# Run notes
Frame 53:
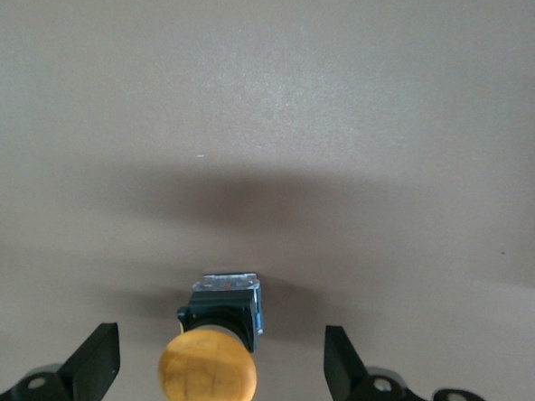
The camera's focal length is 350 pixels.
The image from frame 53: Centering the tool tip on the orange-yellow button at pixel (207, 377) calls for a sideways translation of 0.2in to the left.
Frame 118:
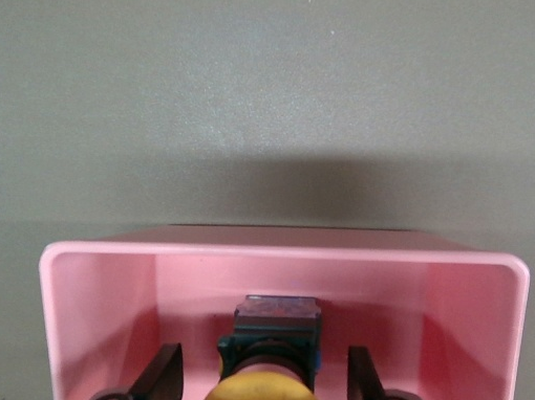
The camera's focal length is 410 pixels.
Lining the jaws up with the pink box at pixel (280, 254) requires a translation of 0.3in to the right and 2.1in up.
